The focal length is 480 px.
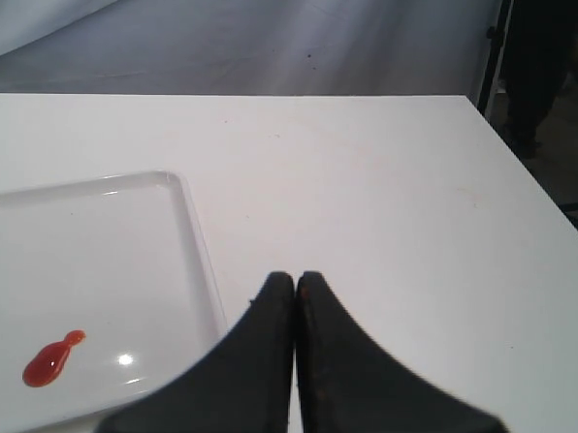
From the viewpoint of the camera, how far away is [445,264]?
0.406 m

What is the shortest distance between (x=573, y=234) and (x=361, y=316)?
233 millimetres

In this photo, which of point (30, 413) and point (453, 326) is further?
point (453, 326)

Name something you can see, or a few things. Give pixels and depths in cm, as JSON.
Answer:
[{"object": "dark stand", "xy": [496, 43], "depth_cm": 120.3}, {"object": "white tray", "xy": [143, 266], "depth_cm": 38.7}]

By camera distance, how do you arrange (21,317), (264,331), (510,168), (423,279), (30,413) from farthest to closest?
(510,168) > (423,279) > (21,317) > (30,413) > (264,331)

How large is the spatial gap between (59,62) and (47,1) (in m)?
0.137

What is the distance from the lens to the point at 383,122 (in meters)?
0.624

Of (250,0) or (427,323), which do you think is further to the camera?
(250,0)

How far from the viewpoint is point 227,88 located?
1216 millimetres

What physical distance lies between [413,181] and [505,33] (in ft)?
2.952

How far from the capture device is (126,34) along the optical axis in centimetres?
112.3

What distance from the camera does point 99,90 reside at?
1185mm

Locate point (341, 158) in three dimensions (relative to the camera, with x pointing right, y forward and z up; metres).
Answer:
(0.061, 0.545, 0.067)

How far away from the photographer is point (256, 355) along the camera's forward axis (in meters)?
0.078

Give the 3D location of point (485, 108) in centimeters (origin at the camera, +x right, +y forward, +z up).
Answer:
(54.0, 131.5, 29.7)

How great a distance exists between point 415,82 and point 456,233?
902 mm

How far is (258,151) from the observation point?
0.550 meters

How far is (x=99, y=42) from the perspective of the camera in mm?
1126
